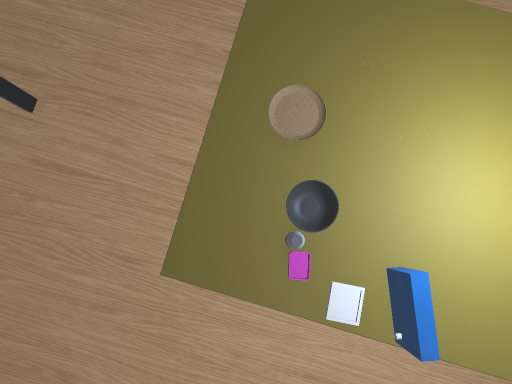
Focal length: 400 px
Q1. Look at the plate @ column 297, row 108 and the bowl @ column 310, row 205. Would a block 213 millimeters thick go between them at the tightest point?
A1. nope

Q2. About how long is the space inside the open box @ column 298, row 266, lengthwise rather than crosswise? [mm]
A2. 71 millimeters

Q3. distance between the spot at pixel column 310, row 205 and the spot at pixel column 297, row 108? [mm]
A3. 289 millimeters

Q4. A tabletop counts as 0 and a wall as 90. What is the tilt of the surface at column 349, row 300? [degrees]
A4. 0°

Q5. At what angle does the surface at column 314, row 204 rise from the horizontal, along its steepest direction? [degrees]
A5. 1°

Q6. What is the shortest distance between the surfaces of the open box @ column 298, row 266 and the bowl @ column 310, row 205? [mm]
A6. 56 millimeters

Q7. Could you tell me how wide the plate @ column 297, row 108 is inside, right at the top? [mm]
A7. 166 millimeters

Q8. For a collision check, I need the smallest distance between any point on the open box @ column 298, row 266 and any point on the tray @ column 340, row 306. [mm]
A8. 66 millimeters

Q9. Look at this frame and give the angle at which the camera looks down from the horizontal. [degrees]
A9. 83°

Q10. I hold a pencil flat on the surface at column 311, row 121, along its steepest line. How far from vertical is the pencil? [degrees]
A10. 89°

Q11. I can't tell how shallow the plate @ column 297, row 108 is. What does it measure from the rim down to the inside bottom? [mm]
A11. 17 millimeters

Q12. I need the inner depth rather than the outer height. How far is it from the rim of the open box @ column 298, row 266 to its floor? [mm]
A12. 37 millimeters

